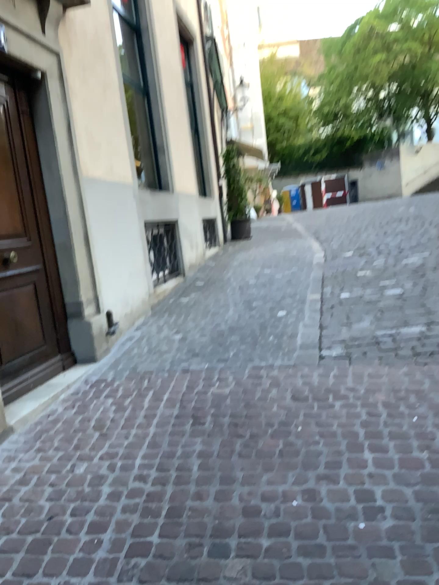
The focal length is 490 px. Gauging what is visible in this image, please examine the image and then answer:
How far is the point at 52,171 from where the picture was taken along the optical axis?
3877 millimetres

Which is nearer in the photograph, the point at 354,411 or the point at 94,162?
the point at 354,411

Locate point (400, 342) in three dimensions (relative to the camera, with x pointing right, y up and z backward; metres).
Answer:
(1.30, -0.41, -3.51)

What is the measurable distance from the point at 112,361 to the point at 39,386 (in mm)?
676

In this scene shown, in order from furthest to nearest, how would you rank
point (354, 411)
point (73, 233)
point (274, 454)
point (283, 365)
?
point (73, 233) → point (283, 365) → point (354, 411) → point (274, 454)

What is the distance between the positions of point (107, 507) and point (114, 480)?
0.65ft

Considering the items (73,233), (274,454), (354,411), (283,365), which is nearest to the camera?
(274,454)

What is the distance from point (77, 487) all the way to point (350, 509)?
122cm

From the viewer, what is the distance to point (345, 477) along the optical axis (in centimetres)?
207

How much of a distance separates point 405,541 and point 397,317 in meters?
2.58

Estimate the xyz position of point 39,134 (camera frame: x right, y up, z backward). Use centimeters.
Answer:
(-138, 116, -376)

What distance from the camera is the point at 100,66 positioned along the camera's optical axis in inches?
178

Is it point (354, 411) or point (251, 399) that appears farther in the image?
point (251, 399)

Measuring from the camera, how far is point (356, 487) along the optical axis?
200 cm

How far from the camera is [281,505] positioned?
1.95m

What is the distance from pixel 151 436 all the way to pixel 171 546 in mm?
898

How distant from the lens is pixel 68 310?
157 inches

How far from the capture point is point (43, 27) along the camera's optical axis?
375 cm

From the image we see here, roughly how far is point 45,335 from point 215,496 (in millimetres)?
2167

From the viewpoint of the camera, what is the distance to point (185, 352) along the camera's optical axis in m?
3.99

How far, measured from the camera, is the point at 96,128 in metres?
4.46

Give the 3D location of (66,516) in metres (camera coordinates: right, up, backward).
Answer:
(-0.64, -0.97, -2.06)
